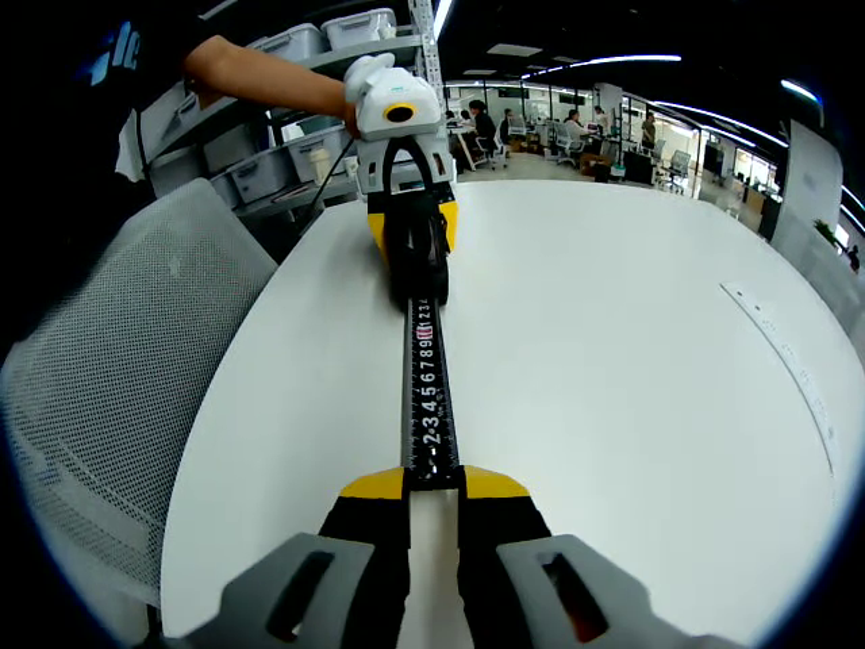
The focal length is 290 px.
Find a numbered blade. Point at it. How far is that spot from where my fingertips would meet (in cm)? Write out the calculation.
Where the fingertips would meet: at (446, 465), depth ≈ 12.5 cm
Numbered blade: at (430, 436), depth ≈ 13.7 cm
Ahead = object depth - fingertip depth = 13.7 - 12.5 = 1.2 cm
Right of the fingertips ≈ -0.8 cm
Down from the fingertips ≈ -1.1 cm
Straight-line distance = √(ahead² + right² + down²) = √(1.2² + (-0.8)² + (-1.1)²) = 1.8 cm
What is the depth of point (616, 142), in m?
3.17
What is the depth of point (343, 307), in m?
0.25
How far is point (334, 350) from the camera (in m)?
0.21
